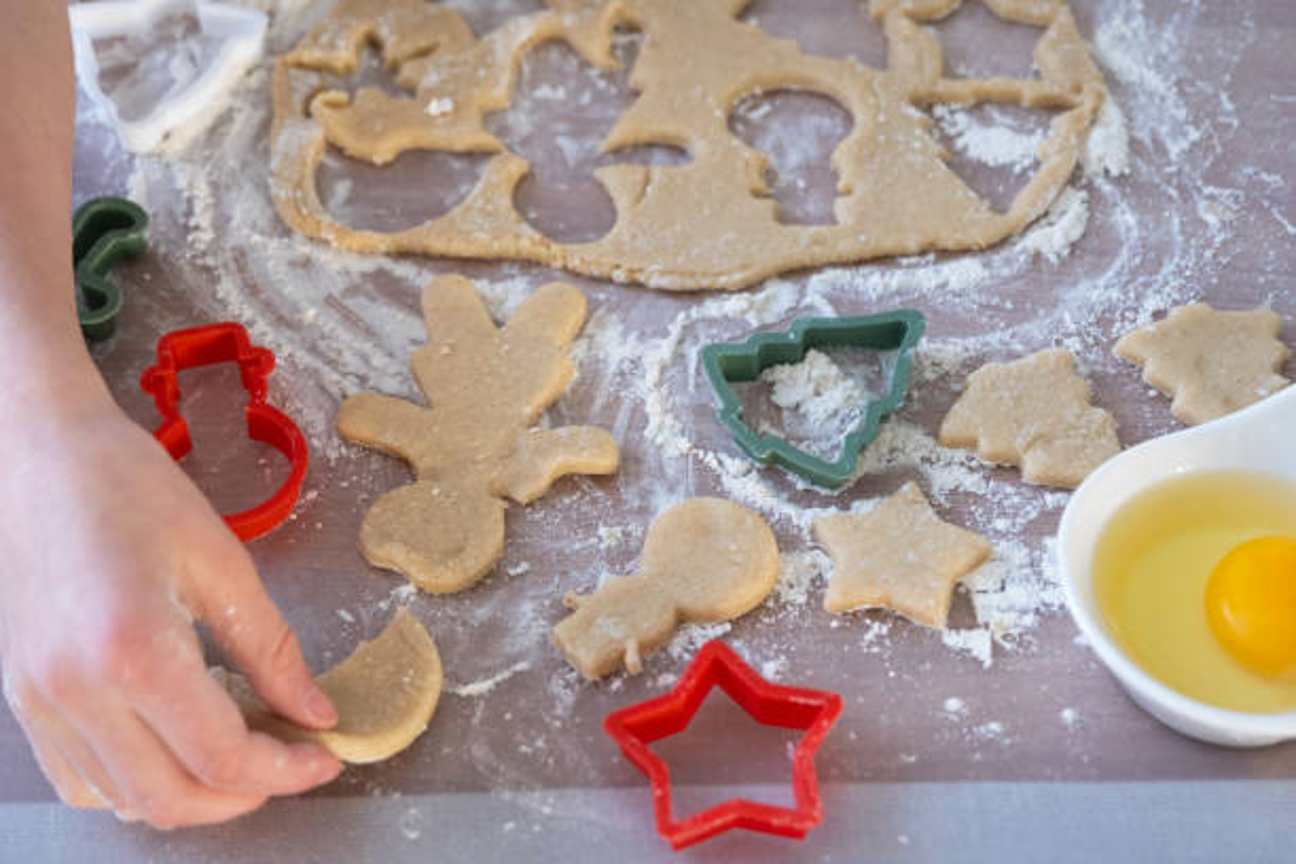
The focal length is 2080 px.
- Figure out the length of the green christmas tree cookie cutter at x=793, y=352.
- 6.8 cm.
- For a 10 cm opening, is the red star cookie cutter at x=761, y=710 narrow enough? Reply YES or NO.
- YES.
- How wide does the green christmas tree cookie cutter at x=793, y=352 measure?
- 4.7 cm.
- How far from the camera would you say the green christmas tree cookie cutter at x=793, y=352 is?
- 62.1 cm.
